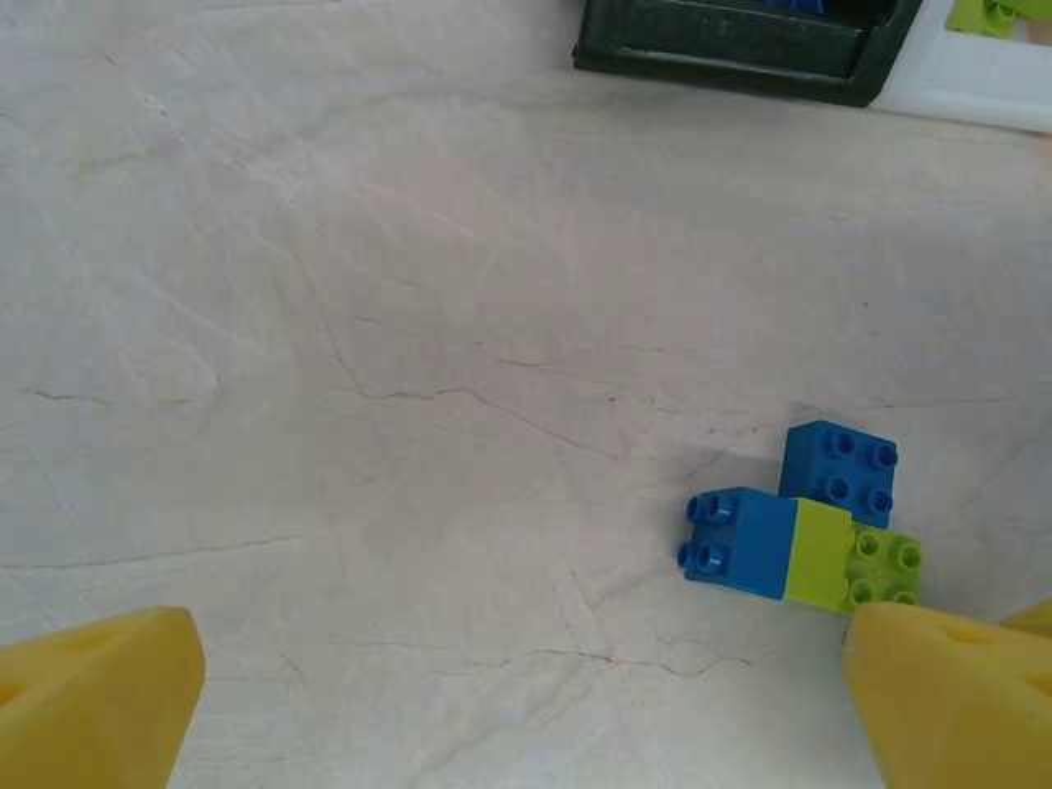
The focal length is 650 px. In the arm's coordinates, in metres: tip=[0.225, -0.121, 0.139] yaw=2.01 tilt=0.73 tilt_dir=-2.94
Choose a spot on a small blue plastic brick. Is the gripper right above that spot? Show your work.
Small blue plastic brick: pixel (834, 464)
Spot straight below the gripper: (443, 597)
Offset right in the image: about 0.132 m
Offset up in the image: about 0.043 m
Image right, in the arm's axes = (cos(yaw), sin(yaw)) = (cos(2.01), sin(2.01)) = (-0.425, 0.905)
Image up, in the arm's axes = (-sin(yaw), cos(yaw)) = (-0.905, -0.425)
Move = offset right * image right + offset up * image up = 0.132 * (-0.425, 0.905) + 0.043 * (-0.905, -0.425) = (-0.095, 0.101) m
New position = tip + move = (0.225, -0.121) + (-0.095, 0.101) = (0.130, -0.020) m
Distance to move = sqrt((-0.095)^2 + 0.101^2) = 0.139 m
Lined up (within 0.02 m)? 0.139 >= 0.02, so no
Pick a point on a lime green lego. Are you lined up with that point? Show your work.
Lime green lego: pixel (845, 566)
Spot straight below the gripper: (443, 597)
Offset right in the image: about 0.131 m
Offset up in the image: about 0.009 m
Image right, in the arm's axes = (cos(yaw), sin(yaw)) = (cos(2.01), sin(2.01)) = (-0.425, 0.905)
Image up, in the arm's axes = (-sin(yaw), cos(yaw)) = (-0.905, -0.425)
Move = offset right * image right + offset up * image up = 0.131 * (-0.425, 0.905) + 0.009 * (-0.905, -0.425) = (-0.064, 0.115) m
New position = tip + move = (0.225, -0.121) + (-0.064, 0.115) = (0.161, -0.006) m
Distance to move = sqrt((-0.064)^2 + 0.115^2) = 0.132 m
Lined up (within 0.02 m)? 0.132 >= 0.02, so no
